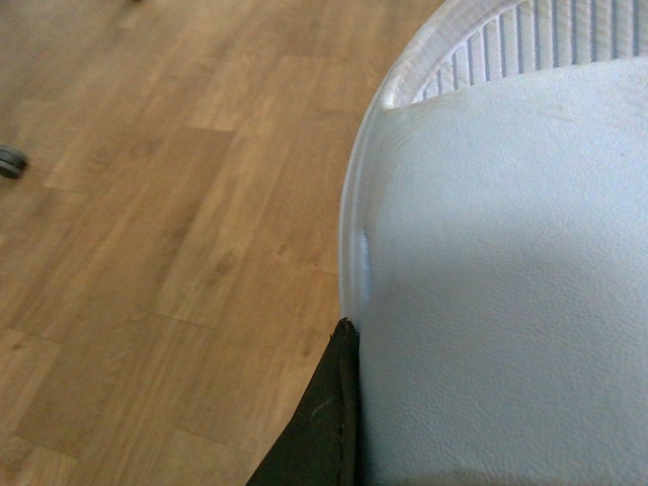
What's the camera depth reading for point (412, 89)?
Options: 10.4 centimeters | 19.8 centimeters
10.4 centimeters

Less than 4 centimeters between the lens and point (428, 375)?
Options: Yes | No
No

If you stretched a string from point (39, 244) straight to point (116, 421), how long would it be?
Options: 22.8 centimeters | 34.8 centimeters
34.8 centimeters

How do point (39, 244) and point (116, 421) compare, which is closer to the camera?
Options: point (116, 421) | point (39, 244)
point (116, 421)

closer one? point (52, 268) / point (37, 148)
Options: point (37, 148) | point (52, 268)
point (52, 268)

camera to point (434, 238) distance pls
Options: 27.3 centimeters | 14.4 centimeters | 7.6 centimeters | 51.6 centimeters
7.6 centimeters

